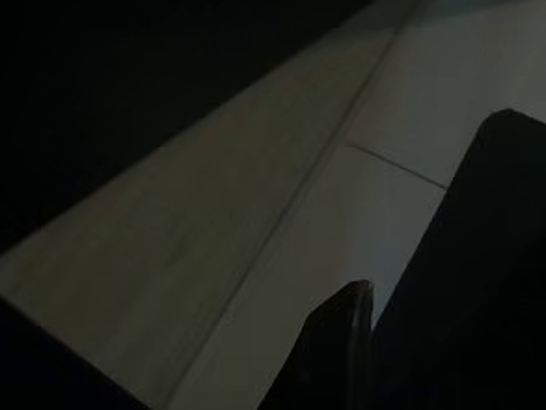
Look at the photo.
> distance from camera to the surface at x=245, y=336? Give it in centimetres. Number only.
82.1
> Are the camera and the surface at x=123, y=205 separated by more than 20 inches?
Yes.
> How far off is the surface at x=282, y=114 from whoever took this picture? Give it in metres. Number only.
0.926
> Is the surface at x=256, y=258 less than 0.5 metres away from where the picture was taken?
No.
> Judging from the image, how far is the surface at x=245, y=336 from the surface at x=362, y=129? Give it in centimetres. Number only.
28.2
